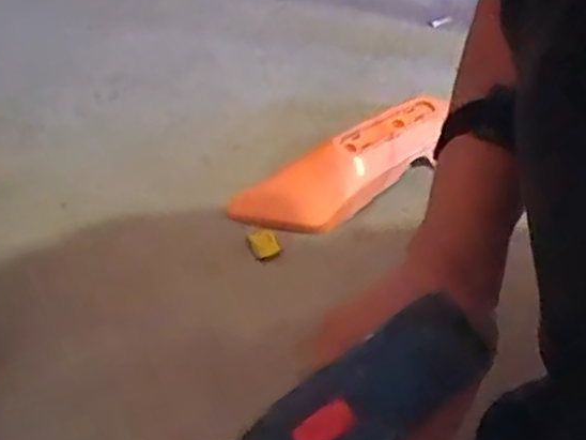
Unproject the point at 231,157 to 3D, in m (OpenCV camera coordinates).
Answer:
(-0.123, -0.124, 1.410)

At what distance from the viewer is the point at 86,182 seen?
1162mm

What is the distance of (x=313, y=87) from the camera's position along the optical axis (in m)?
1.42

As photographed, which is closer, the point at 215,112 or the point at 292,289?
the point at 292,289

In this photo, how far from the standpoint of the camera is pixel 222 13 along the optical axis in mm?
1169

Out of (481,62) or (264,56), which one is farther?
(264,56)

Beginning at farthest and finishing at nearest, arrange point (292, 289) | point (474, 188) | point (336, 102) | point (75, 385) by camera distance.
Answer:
point (336, 102) > point (292, 289) > point (75, 385) > point (474, 188)

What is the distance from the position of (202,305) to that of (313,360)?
0.12 m

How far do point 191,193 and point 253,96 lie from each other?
8.85 inches

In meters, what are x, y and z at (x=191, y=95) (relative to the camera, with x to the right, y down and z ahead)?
(-0.183, -0.225, 1.273)

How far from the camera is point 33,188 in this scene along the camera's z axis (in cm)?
105.5

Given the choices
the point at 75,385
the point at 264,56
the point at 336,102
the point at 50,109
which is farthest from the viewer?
the point at 336,102

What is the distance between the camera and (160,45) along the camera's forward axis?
1167 millimetres

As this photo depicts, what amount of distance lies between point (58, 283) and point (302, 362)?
9.34 inches

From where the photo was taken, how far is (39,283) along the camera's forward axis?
0.65 m

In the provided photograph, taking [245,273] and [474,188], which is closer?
[474,188]

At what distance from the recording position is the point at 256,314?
67.6 cm

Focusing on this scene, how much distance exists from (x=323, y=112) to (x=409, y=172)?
2.302ft

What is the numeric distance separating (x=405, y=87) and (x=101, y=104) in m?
0.68

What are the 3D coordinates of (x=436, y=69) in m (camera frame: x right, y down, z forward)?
(0.324, -0.340, 1.584)

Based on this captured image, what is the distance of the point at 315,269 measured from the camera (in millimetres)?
728

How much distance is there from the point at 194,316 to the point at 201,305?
0.01 m

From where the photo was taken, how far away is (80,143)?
1.11 m
